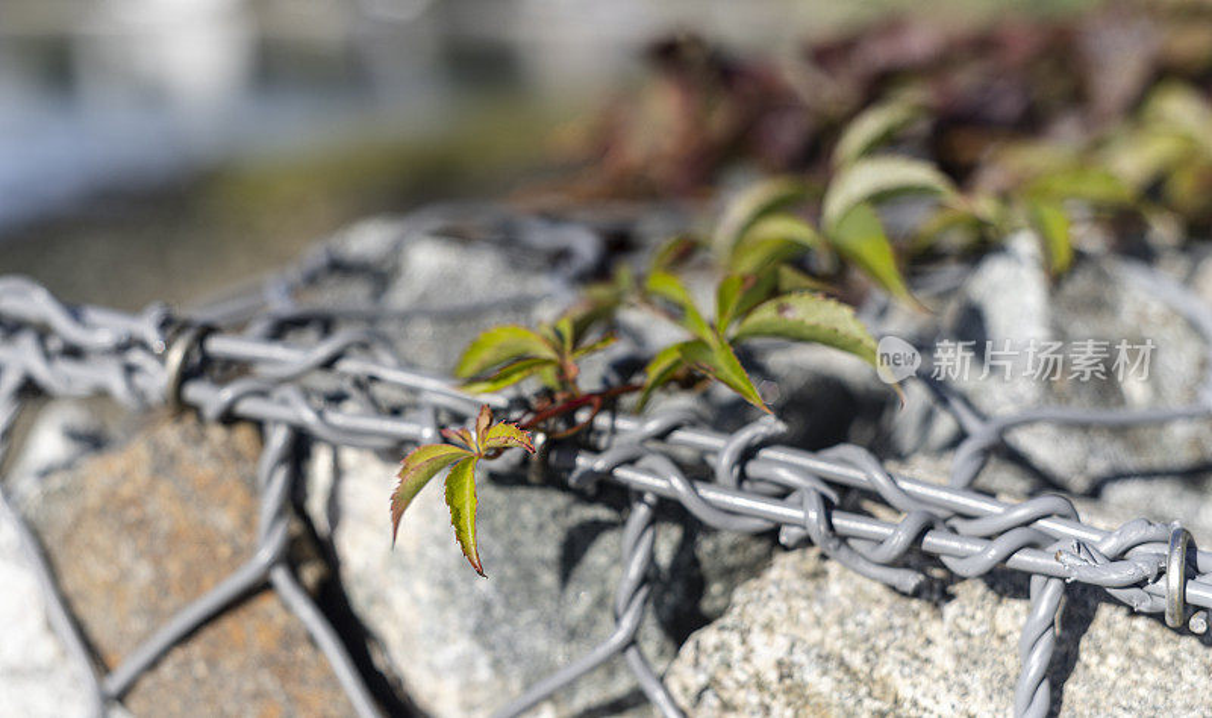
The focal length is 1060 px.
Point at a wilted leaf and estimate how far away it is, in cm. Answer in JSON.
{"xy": [809, 324], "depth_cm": 26.7}
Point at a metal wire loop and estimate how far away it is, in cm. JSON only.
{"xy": [1176, 577], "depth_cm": 21.2}
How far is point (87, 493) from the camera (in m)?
0.307
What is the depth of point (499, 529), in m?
0.278
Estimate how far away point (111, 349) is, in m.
0.297
